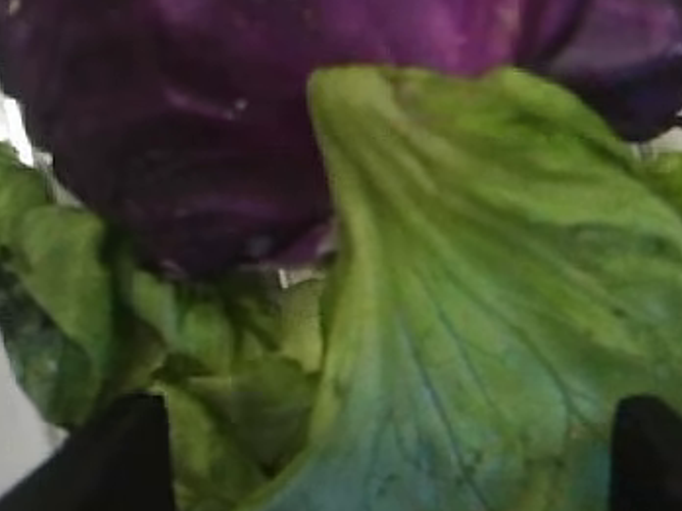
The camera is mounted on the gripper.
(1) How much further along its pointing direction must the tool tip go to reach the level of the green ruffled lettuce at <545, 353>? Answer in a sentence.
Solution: In the gripper's forward direction, the gap from the tips to the green ruffled lettuce at <545, 353> measures 0.020 m.
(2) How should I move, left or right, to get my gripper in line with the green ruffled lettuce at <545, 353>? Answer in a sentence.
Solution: From the hand's current position, the green ruffled lettuce at <545, 353> is to the right.
